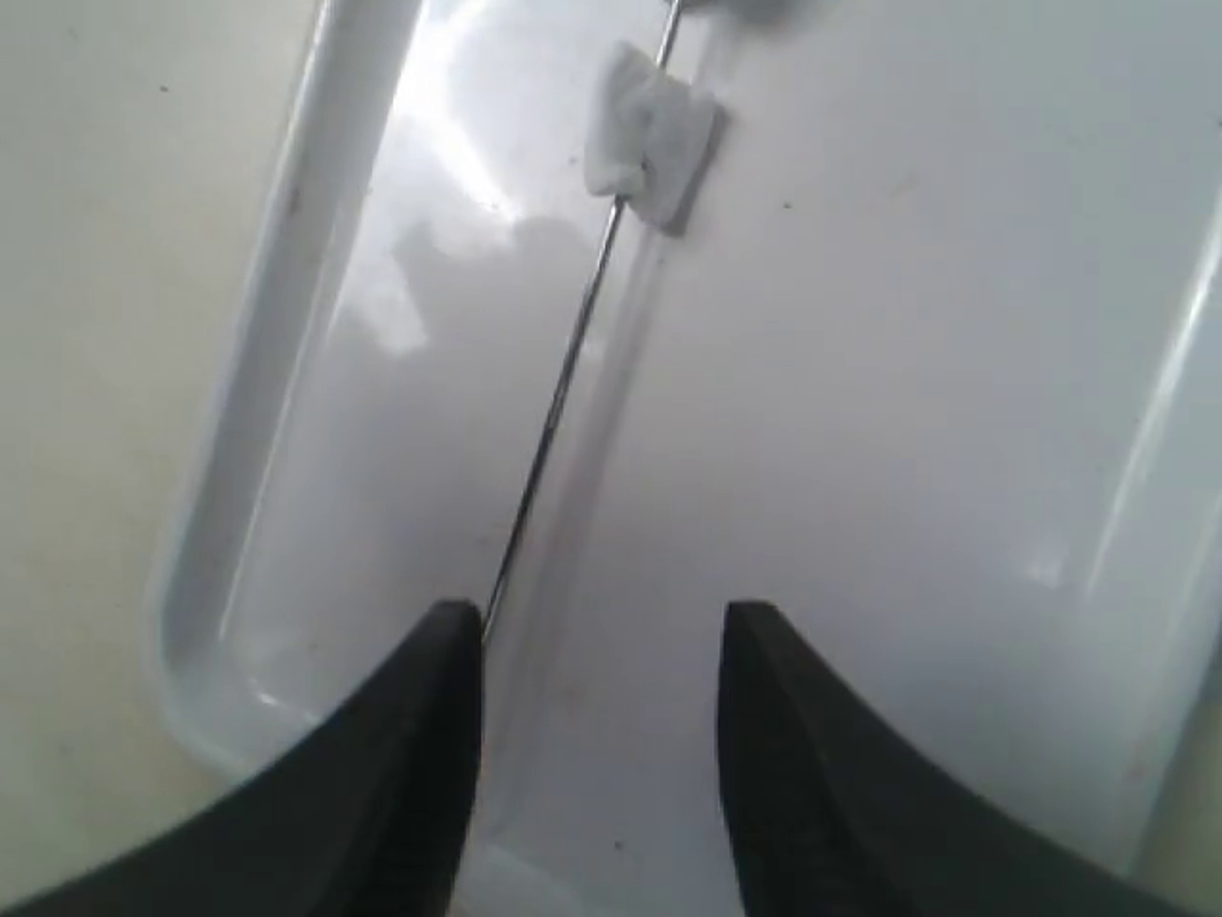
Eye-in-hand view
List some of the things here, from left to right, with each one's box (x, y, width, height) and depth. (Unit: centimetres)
1. white plastic tray: [149, 0, 1073, 917], 16.4 cm
2. white foam piece: [584, 42, 134, 187], 18.3 cm

